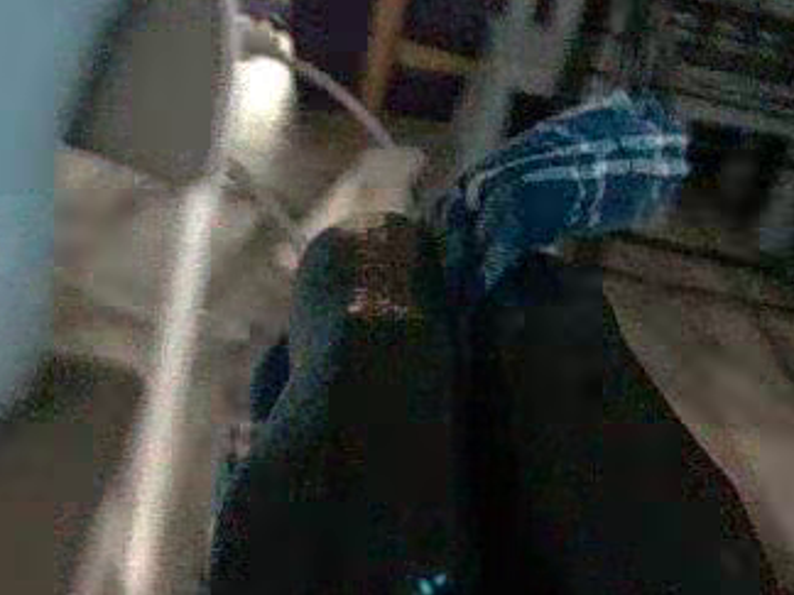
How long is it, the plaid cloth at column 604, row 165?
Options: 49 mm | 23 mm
23 mm
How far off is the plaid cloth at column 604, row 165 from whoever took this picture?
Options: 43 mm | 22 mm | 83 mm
83 mm
